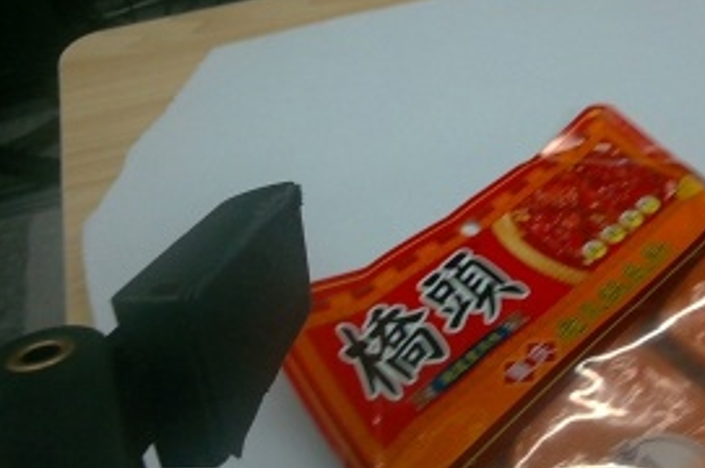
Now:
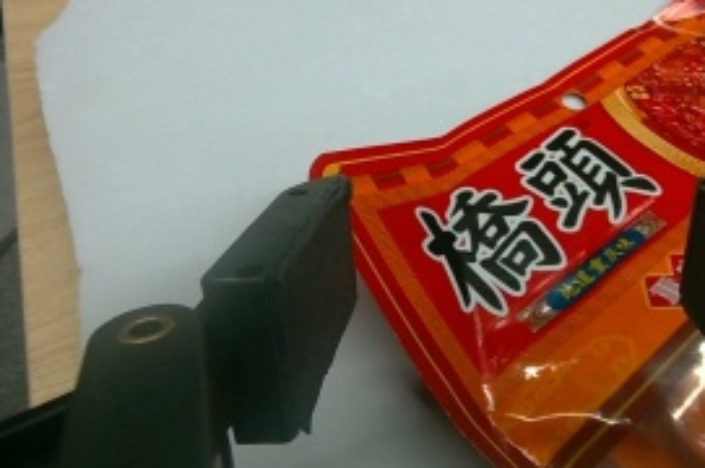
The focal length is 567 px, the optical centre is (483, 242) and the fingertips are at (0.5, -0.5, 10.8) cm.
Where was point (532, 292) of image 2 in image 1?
[420, 380]
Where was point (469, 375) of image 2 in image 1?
[367, 445]
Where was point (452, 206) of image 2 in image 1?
[368, 320]
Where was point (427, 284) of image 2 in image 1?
[341, 381]
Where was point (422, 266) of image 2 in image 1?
[338, 368]
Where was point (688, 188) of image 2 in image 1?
[549, 290]
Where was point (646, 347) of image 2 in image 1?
[494, 415]
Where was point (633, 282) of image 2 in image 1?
[495, 366]
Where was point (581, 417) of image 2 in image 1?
out of view
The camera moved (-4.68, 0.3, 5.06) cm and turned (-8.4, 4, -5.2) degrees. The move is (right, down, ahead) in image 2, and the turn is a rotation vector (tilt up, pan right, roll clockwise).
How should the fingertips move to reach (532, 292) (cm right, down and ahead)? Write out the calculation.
Same point in image 1: (420, 380)
Lens distortion: small
Corrected for the turn = (420, 380) rotated by (8.4, -4, 5.2) degrees = (373, 288)
Shift in x = 373 - 532 = -159 px
Pixels from centre = 373 - 483 = -110 px
Depth = (focal length * move right - pixels from centre * move ahead) / shift = (567 * (-4.68) - (-110) * 5.06) / (-159) = (-2653.56 - (-556.6)) / (-159) = -2096.96 / (-159) = 13.2 cm
Right of the camera = (x - centre x) * depth / focal length = (532 - 483) * 13.2 / 567 = 1.1 cm
Down from the camera = (y - centre y) * depth / focal length = (292 - 242) * 13.2 / 567 = 1.2 cm
From the fingertips = (right, down, depth) - fingertips = (1.1, 1.2, 13.2) - (0.5, -0.5, 10.8) = (0.6, 1.7, 2.4) cm
Between the fingers? no
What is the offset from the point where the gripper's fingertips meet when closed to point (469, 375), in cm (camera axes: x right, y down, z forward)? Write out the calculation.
Same point in image 1: (367, 445)
Lens distortion: small
Corrected for the turn = (367, 445) rotated by (8.4, -4, 5.2) degrees = (317, 345)
Shift in x = 317 - 469 = -152 px
Pixels from centre = 317 - 483 = -166 px
Depth = (focal length * move right - pixels from centre * move ahead) / shift = (567 * (-4.68) - (-166) * 5.06) / (-152) = (-2653.56 - (-839.96)) / (-152) = -1813.6 / (-152) = 11.9 cm
Right of the camera = (x - centre x) * depth / focal length = (469 - 483) * 11.9 / 567 = -0.3 cm
Down from the camera = (y - centre y) * depth / focal length = (375 - 242) * 11.9 / 567 = 2.8 cm
From the fingertips = (right, down, depth) - fingertips = (-0.3, 2.8, 11.9) - (0.5, -0.5, 10.8) = (-0.8, 3.3, 1.1) cm
Between the fingers? no
